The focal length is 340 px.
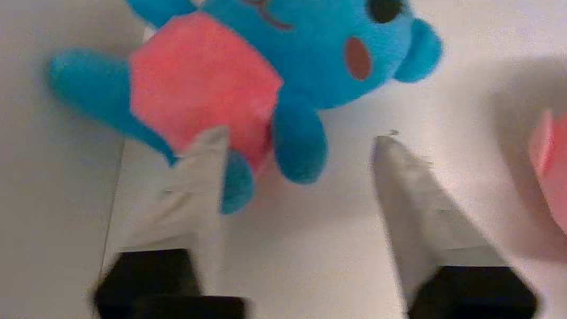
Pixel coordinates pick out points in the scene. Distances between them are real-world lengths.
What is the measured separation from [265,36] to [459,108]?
0.441ft

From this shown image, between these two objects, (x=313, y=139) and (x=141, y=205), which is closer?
(x=313, y=139)

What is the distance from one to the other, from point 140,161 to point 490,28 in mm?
257

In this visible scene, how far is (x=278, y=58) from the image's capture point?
0.571 feet

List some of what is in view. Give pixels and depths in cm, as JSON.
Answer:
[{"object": "red belly", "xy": [246, 55], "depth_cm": 16.3}]

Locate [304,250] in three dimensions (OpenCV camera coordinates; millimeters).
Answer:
(11, 51, 196)

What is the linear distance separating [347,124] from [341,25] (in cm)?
7.0

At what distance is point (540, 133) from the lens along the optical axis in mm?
197

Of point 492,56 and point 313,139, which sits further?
point 492,56

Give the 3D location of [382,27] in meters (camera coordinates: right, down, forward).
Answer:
(0.051, -0.068, 0.177)

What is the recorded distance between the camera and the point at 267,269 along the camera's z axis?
0.19 m

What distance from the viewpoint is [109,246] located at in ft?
0.69

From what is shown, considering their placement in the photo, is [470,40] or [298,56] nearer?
[298,56]

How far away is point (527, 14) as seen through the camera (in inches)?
9.56

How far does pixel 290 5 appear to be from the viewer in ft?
0.55

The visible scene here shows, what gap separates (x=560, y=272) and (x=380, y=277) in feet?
0.30

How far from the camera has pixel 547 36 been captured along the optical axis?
9.26 inches

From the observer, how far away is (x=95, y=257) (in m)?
0.20
